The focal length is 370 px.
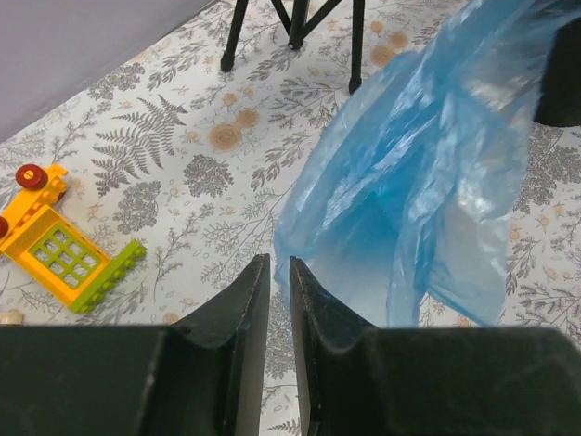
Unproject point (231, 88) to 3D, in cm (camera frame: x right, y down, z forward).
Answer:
(-8.1, -17.7, 49.7)

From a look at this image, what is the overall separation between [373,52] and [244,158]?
253mm

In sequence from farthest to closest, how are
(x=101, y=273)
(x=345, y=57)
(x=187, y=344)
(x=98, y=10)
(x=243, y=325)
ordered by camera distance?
(x=345, y=57) → (x=98, y=10) → (x=101, y=273) → (x=243, y=325) → (x=187, y=344)

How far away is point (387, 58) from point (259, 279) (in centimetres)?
50.9

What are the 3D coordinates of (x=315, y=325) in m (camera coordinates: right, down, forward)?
(0.005, 0.023, 0.078)

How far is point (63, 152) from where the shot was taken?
0.451 meters

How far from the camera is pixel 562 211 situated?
0.478m

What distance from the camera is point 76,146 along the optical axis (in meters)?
0.455

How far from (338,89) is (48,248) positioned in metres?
0.420

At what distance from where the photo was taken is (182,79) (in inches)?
19.52

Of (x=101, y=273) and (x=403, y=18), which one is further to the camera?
(x=403, y=18)

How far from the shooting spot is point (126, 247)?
391 mm

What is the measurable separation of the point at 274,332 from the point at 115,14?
44.0 cm

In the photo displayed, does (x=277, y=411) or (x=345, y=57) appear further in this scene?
(x=345, y=57)

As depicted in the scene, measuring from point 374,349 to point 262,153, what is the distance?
17.65 inches

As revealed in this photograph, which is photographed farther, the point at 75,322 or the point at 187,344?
the point at 75,322

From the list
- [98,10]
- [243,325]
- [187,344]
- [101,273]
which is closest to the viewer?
[187,344]

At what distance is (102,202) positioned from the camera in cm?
43.6

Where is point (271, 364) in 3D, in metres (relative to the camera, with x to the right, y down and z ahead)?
(-0.021, 0.160, 0.396)

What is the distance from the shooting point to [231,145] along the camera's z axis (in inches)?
18.55

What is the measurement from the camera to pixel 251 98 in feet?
1.620

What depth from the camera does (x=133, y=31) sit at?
1.602 ft

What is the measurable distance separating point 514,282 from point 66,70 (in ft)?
2.038
